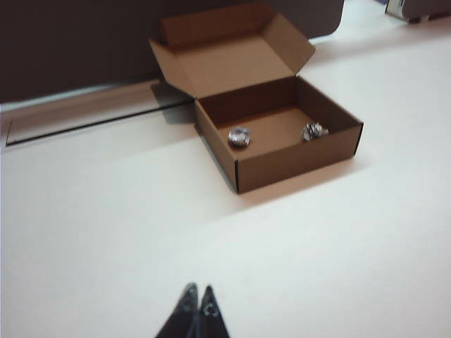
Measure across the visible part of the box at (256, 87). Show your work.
Real size ≈ 25.2 cm
Opposite edges: (198, 124), (313, 52)
Apparent size = √((313 − 198)² + (124 − 52)²) = 136 px
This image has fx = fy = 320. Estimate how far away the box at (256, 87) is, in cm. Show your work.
Distance from the camera = focal length × real size ÷ apparent size = 320 × 25.2 ÷ 136 = 59.3 cm
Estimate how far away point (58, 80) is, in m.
0.681
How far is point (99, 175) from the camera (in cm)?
51.0
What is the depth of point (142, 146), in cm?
56.2
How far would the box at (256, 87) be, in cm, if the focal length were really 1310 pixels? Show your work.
Distance from the camera = focal length × real size ÷ apparent size = 1310 × 25.2 ÷ 136 = 242.7 cm
